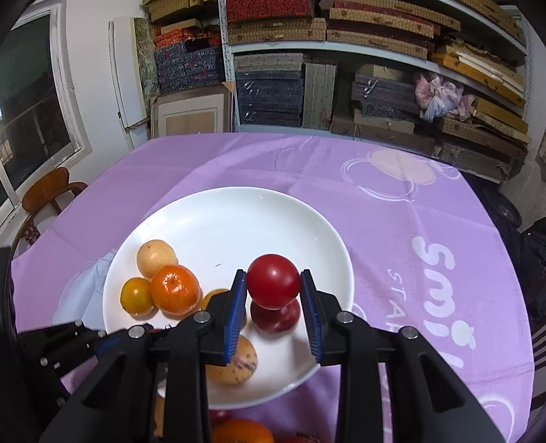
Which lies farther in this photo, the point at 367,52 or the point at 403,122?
the point at 403,122

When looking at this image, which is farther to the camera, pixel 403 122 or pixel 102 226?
pixel 403 122

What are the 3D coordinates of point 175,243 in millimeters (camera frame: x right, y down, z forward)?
(-123, 28, 256)

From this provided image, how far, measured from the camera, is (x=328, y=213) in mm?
297

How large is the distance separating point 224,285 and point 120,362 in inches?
6.66

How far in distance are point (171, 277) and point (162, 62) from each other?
5.460 ft

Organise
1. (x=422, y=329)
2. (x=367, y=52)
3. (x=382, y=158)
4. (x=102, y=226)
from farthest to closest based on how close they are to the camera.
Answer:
(x=367, y=52) → (x=382, y=158) → (x=102, y=226) → (x=422, y=329)

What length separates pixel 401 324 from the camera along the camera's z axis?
171mm

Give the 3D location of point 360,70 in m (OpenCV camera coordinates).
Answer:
(0.476, -0.824, 0.907)

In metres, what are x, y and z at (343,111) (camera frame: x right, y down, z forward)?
(0.420, -0.660, 1.136)

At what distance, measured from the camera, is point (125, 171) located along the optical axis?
0.461 meters

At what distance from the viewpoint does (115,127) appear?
3.472ft

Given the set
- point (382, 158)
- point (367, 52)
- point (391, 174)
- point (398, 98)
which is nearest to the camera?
point (391, 174)

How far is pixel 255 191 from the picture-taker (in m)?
0.285

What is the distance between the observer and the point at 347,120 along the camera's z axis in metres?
1.065

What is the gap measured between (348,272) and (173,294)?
0.513 feet

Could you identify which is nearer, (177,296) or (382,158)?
(177,296)

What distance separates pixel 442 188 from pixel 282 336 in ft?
1.375

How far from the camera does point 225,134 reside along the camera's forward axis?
561mm

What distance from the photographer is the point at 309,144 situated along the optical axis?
0.476 m

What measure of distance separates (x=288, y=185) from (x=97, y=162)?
4.403 feet

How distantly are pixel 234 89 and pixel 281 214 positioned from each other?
112.6 cm

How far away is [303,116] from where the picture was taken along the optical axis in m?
1.157
